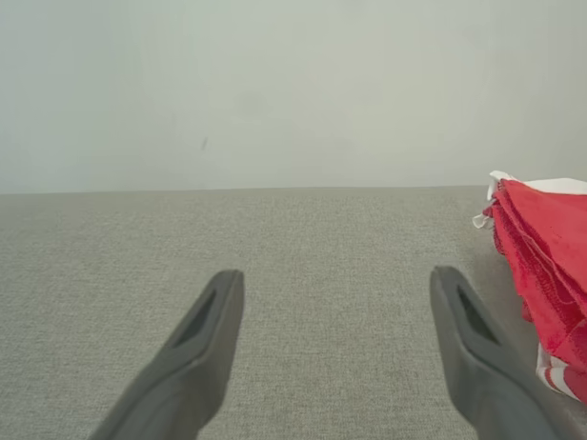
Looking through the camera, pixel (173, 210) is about 0.440m away.
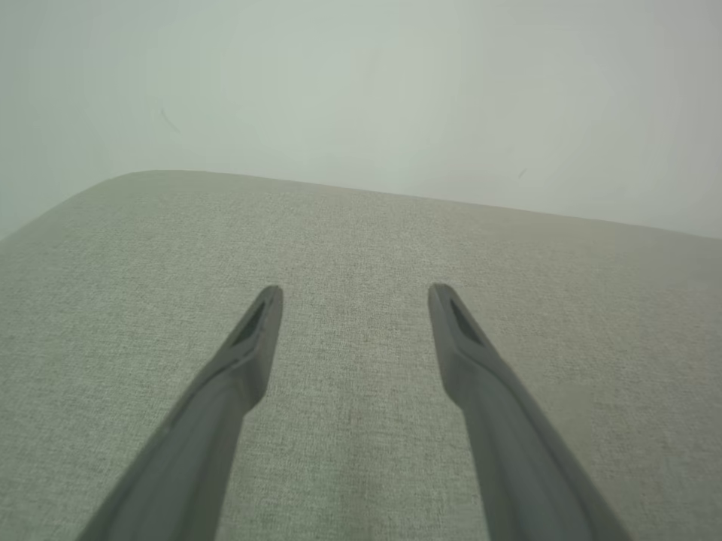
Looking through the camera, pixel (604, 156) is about 0.613m away.
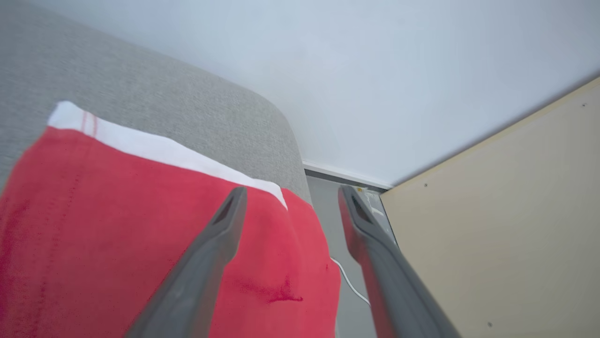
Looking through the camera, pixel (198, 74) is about 0.296m away.
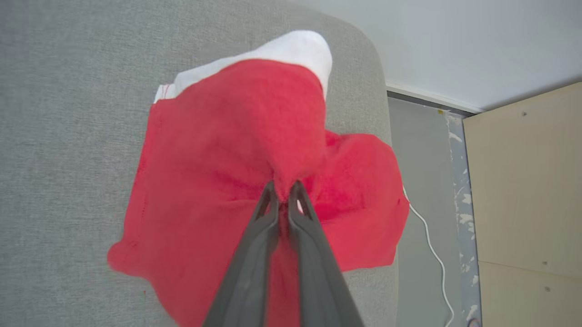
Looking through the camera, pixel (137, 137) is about 0.202m away.
